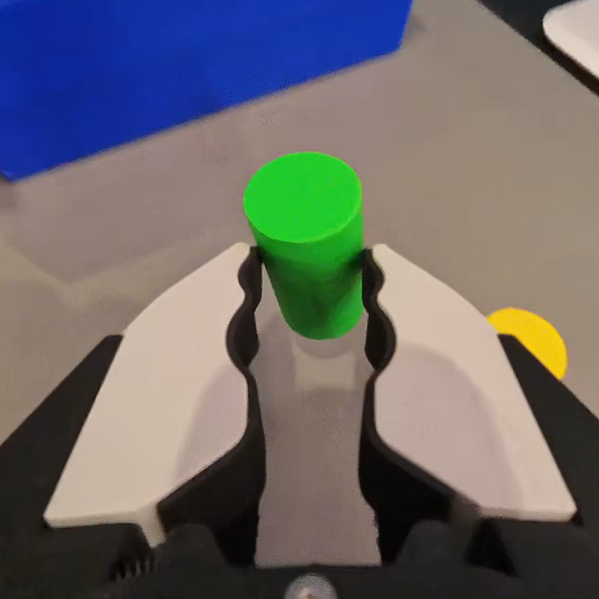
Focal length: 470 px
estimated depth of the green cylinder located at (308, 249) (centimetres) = 11.8
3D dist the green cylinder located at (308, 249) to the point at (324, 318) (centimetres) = 4.2
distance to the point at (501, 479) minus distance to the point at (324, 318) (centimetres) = -8.8
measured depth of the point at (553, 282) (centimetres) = 23.7
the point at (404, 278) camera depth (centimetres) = 11.1
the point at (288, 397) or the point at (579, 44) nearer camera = point at (288, 397)
